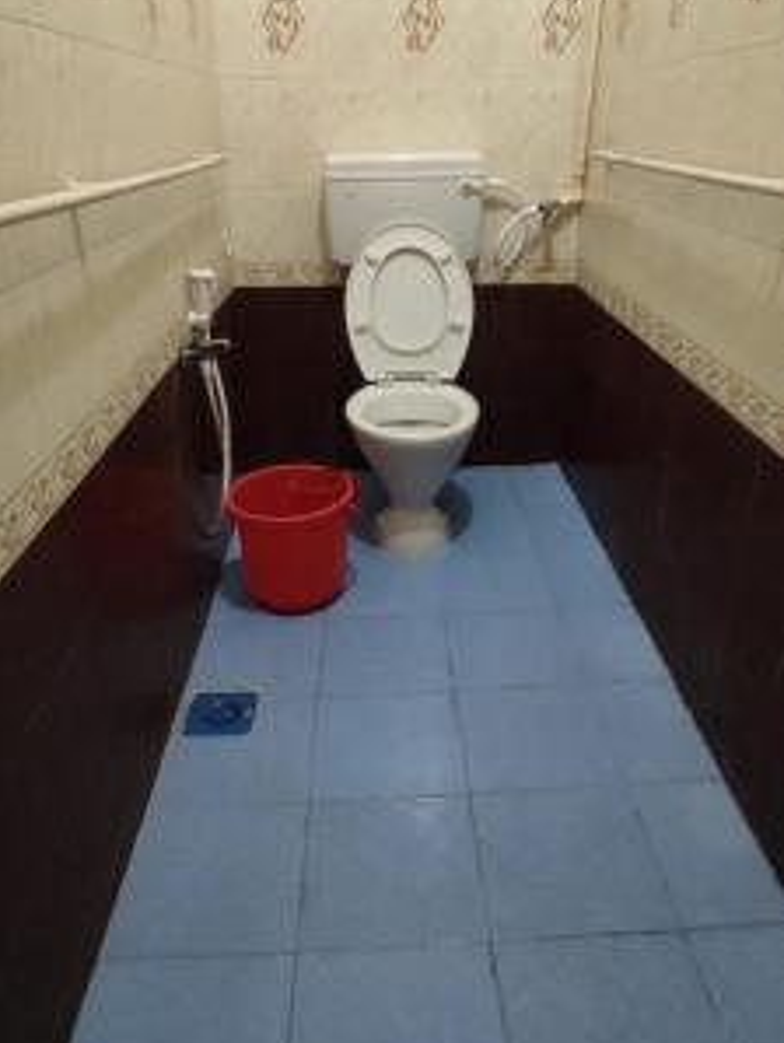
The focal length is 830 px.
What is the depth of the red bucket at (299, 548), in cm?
183.1
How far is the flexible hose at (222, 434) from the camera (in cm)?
177.8
